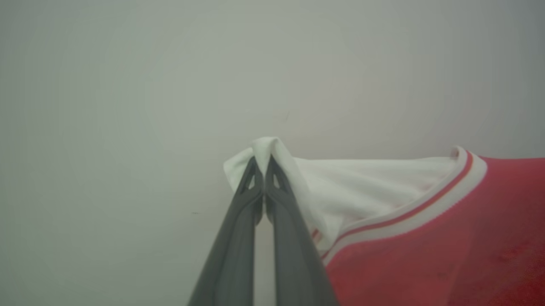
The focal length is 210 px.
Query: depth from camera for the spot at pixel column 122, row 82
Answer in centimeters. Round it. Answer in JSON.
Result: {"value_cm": 25}
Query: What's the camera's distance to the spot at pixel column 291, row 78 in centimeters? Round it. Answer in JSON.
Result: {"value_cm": 29}
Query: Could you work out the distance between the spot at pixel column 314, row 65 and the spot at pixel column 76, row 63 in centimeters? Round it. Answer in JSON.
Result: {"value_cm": 30}
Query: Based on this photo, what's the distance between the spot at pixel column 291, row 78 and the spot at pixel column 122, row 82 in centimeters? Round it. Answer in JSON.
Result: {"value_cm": 21}
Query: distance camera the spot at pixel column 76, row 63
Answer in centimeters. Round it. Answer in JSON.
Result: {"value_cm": 24}
